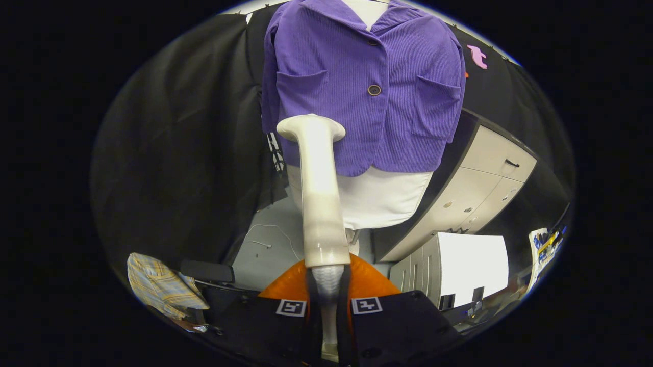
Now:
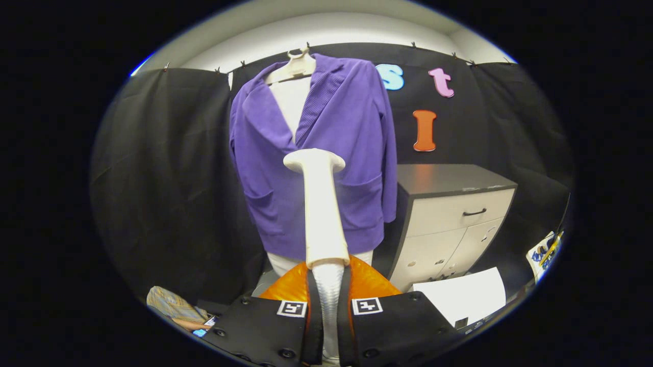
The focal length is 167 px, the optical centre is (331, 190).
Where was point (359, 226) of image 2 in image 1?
[434, 134]
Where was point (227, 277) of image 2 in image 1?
[218, 217]
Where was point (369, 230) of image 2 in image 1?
[440, 143]
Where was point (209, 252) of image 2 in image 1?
[198, 186]
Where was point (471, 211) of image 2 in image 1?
[511, 160]
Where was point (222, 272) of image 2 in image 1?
[212, 212]
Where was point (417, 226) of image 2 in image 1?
[472, 157]
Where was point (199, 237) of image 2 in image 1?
[188, 168]
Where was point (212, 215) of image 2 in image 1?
[206, 140]
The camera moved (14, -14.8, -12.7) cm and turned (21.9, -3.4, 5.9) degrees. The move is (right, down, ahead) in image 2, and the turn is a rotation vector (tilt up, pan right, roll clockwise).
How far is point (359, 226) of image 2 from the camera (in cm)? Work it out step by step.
In image 1: (434, 134)
Lens distortion: too large to triangulate
Depth by eye ≈ 41.5 cm
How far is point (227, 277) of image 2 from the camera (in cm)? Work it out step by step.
In image 1: (218, 217)
Lens distortion: too large to triangulate
Depth by eye ≈ 88.1 cm
